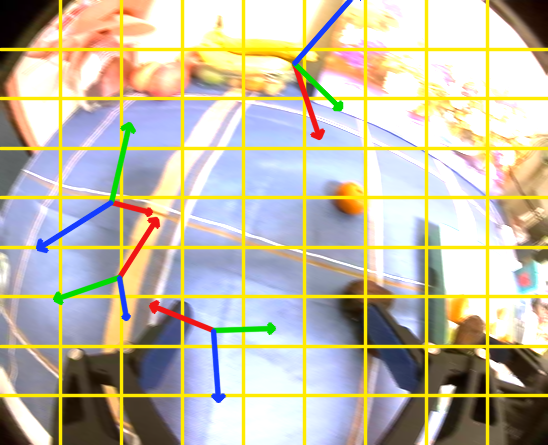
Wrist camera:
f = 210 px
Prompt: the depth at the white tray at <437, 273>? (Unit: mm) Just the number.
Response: 194

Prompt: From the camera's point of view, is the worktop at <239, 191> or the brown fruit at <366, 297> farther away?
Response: worktop

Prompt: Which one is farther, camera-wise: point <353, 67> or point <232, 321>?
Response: point <353, 67>

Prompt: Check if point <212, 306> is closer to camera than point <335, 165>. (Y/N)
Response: Y.

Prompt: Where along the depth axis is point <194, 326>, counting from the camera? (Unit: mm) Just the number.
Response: 147

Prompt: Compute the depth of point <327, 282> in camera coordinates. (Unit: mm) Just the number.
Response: 182

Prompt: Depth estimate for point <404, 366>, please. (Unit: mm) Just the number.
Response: 62

